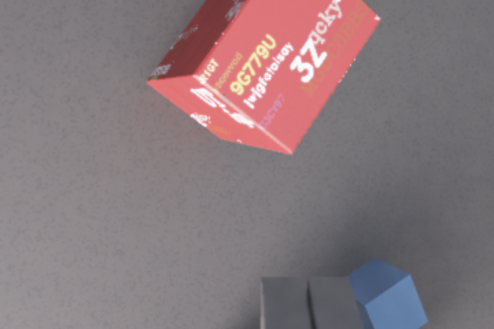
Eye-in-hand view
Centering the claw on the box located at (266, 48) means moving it 0.1 centimeters to the left and 1.9 centimeters up.
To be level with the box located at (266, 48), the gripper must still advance 10.5 centimeters.
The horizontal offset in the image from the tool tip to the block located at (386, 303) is 6.3 centimeters to the right.
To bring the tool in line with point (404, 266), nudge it right.
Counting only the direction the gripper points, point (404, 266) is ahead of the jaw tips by 17.5 centimeters.
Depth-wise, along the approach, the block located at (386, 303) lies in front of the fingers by 13.5 centimeters.
